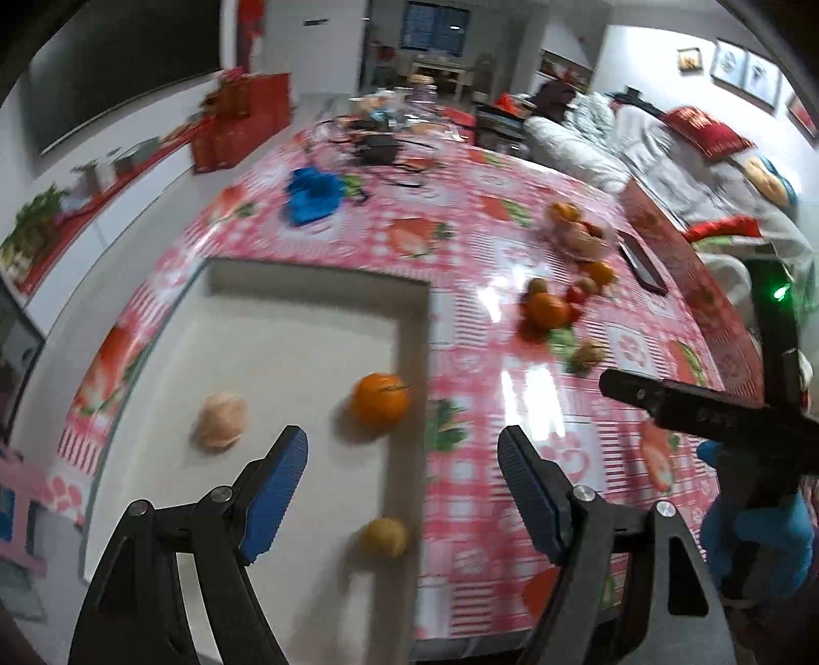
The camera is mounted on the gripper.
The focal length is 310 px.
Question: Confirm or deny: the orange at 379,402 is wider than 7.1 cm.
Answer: no

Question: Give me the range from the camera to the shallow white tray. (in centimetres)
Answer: about 24.1 cm

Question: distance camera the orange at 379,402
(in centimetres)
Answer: about 18.7 cm

